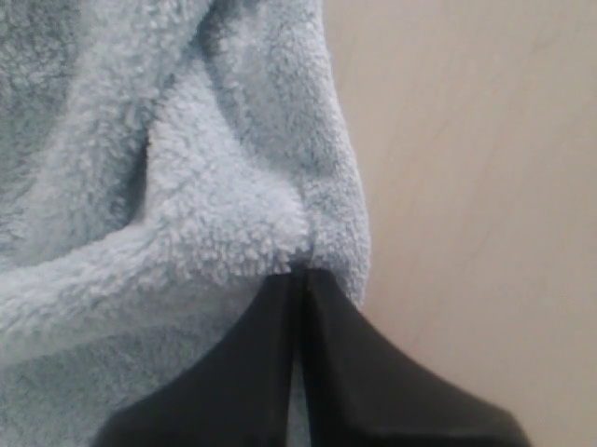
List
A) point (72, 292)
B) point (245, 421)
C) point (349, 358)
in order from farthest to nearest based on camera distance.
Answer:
point (72, 292) > point (349, 358) > point (245, 421)

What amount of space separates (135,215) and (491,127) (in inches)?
3.87

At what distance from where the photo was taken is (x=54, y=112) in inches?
4.99

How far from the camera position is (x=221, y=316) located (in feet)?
0.403

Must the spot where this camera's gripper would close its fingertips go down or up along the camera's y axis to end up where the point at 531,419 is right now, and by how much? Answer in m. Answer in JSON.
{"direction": "down", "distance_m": 0.025}

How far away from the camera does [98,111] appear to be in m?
0.117

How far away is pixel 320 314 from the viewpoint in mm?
91

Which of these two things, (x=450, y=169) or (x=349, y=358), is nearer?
(x=349, y=358)

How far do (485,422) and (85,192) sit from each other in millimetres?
104

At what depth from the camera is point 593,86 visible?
0.118m

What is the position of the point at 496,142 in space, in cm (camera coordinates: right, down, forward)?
(5.3, -1.6, 12.3)

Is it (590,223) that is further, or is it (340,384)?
(590,223)

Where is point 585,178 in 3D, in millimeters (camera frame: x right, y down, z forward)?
(74, -6, 118)

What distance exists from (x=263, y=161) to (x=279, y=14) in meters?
0.040

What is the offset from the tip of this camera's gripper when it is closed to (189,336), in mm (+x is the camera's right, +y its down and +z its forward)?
(-30, 4, 4)

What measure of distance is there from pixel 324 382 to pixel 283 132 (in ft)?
0.234

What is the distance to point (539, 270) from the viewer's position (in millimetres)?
120

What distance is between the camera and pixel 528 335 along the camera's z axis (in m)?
0.120

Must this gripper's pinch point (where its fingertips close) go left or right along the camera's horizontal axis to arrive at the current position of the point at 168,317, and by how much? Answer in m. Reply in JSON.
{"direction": "left", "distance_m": 0.035}

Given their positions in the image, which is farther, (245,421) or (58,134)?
(58,134)

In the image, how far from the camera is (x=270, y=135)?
0.417 ft

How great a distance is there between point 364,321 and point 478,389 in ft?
0.185

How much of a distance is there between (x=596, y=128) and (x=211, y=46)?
10.3cm

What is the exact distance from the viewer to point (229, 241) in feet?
0.379

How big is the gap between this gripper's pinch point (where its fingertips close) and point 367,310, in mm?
20

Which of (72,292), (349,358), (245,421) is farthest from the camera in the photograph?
(72,292)

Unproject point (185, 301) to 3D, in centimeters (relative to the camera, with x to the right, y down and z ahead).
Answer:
(-2.8, 2.5, 11.7)
